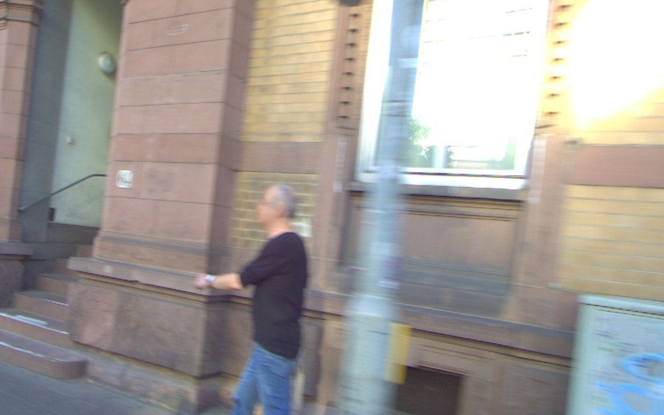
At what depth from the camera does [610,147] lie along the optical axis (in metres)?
3.42

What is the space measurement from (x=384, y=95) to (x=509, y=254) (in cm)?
220

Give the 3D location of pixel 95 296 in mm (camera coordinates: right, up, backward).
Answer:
(-2045, -732, -4444)

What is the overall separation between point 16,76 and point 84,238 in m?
1.96

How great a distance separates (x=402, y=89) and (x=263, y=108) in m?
2.78

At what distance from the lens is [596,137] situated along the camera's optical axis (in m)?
3.46

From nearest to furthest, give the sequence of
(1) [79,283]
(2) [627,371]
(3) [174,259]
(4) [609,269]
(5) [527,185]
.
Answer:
(2) [627,371] < (4) [609,269] < (5) [527,185] < (3) [174,259] < (1) [79,283]

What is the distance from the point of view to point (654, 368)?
2.85 meters

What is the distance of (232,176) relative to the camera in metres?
4.40

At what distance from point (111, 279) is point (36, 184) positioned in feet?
6.79

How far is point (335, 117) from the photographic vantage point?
4156mm

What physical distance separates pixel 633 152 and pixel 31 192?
5509mm

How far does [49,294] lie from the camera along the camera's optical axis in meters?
5.53

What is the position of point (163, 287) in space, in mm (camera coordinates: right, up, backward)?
(-1328, -607, -4131)

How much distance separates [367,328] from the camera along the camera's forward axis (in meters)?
3.85

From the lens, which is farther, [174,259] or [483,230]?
[174,259]

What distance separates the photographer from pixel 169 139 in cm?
440

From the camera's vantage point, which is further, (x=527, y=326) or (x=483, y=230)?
(x=483, y=230)

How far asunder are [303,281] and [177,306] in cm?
159

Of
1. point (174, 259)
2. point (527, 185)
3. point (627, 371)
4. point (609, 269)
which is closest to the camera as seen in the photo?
point (627, 371)

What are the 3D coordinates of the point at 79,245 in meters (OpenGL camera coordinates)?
(-3.08, -0.43, -6.30)

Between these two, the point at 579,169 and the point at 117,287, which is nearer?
the point at 579,169

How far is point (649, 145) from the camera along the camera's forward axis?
334cm
